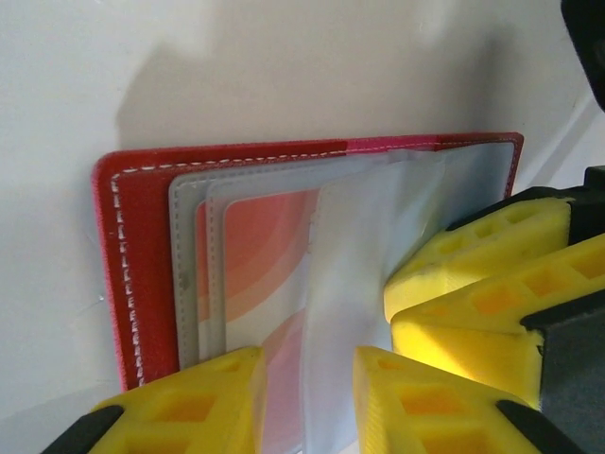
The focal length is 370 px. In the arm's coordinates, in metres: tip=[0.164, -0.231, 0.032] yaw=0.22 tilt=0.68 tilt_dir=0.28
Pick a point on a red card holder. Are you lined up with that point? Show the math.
Red card holder: at (130, 180)
Where the gripper would land, going straight down: (280, 339)
Gap right in the picture ~ -0.030 m
Gap up in the picture ~ 0.051 m
Picture right, in the arm's axes = (cos(yaw), sin(yaw)) = (cos(0.22), sin(0.22)) = (0.976, 0.218)
Picture up, in the arm's axes = (-sin(yaw), cos(yaw)) = (-0.218, 0.976)
Move = gap right * picture right + gap up * picture up = -0.030 * (0.976, 0.218) + 0.051 * (-0.218, 0.976) = (-0.040, 0.043) m
Goal = tip + move = (0.164, -0.231) + (-0.040, 0.043) = (0.124, -0.188) m
Length of the move = sqrt((-0.040)**2 + 0.043**2) = 0.059 m
Lined up (within 0.02 m)? 0.059 >= 0.02, so no
